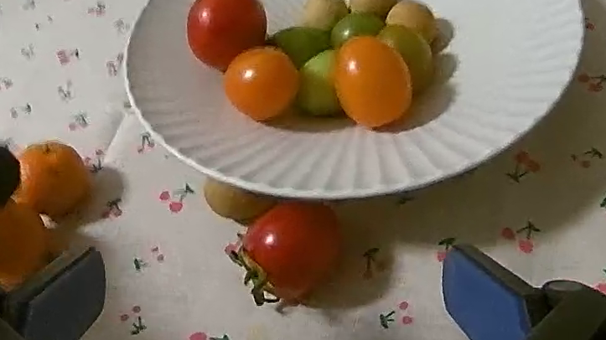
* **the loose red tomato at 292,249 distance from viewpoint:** 8.5 in.
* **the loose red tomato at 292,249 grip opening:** 1.3 in.
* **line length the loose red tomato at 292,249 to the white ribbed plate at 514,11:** 6.1 in.
